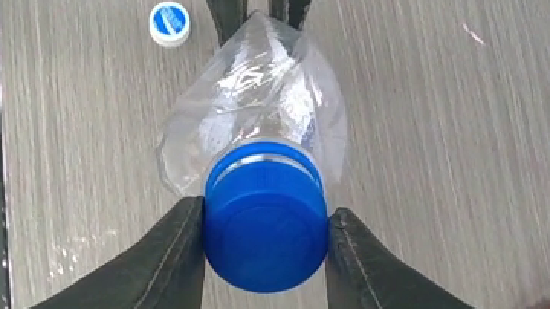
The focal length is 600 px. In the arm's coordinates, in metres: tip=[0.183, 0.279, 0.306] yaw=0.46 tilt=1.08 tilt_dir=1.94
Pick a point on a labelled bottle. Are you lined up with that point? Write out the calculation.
Labelled bottle: pixel (262, 188)
Where the gripper would land, going straight down: (264, 215)
Gap right in the image ≈ -0.003 m
Gap up in the image ≈ 0.005 m
Image right, in the arm's axes = (cos(yaw), sin(yaw)) = (cos(0.46), sin(0.46)) = (0.896, 0.444)
Image up, in the arm's axes = (-sin(yaw), cos(yaw)) = (-0.444, 0.896)
Move = gap right * image right + gap up * image up = -0.003 * (0.896, 0.444) + 0.005 * (-0.444, 0.896) = (-0.005, 0.003) m
New position = tip + move = (0.183, 0.279) + (-0.005, 0.003) = (0.178, 0.282) m
Distance to move = sqrt((-0.005)^2 + 0.003^2) = 0.006 m
Lined up (within 0.02 m)? 0.006 < 0.02, so yes
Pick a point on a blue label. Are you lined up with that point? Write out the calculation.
Blue label: pixel (170, 17)
Where the gripper would land, going straight down: (264, 215)
Gap right in the image ≈ -0.032 m
Gap up in the image ≈ 0.167 m
Image right, in the arm's axes = (cos(yaw), sin(yaw)) = (cos(0.46), sin(0.46)) = (0.896, 0.444)
Image up, in the arm's axes = (-sin(yaw), cos(yaw)) = (-0.444, 0.896)
Move = gap right * image right + gap up * image up = -0.032 * (0.896, 0.444) + 0.167 * (-0.444, 0.896) = (-0.103, 0.135) m
New position = tip + move = (0.183, 0.279) + (-0.103, 0.135) = (0.080, 0.414) m
Distance to move = sqrt((-0.103)^2 + 0.135^2) = 0.170 m
Lined up (within 0.02 m)? 0.170 >= 0.02, so no
